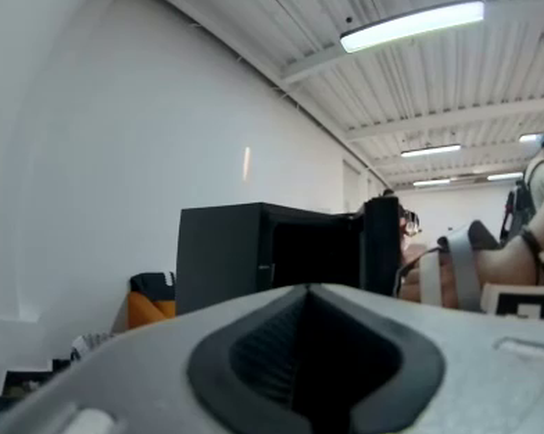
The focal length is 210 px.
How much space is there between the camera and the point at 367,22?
1.343m

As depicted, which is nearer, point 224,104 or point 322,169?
point 224,104

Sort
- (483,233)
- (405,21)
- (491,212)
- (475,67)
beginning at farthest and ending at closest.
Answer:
(491,212)
(475,67)
(405,21)
(483,233)

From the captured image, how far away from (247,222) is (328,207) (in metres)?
3.069

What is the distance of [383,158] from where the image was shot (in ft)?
14.083

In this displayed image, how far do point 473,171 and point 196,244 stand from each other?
5.981 m

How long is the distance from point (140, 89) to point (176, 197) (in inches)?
34.00

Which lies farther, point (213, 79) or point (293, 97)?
point (293, 97)

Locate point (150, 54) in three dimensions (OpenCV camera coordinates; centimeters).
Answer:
(-101.4, -123.5, 125.6)

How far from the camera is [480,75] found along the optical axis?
1.507m

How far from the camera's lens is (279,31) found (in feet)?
5.381

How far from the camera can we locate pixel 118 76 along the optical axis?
3.678 ft

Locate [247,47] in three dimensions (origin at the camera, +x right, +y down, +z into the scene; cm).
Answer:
(-30.5, -175.5, 176.4)

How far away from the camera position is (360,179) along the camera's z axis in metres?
4.442

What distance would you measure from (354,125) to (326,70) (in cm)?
152.4

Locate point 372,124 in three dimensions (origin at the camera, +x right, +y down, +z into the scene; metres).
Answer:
(1.796, -1.648, 3.217)

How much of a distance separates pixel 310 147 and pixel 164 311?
2655 millimetres

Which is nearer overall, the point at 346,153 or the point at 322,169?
the point at 322,169

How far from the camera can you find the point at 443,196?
4127 mm

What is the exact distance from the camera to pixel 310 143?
2.925 m

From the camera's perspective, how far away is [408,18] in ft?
3.028

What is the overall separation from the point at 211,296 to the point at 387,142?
4.445 meters

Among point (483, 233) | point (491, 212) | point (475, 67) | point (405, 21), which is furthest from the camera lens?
point (491, 212)
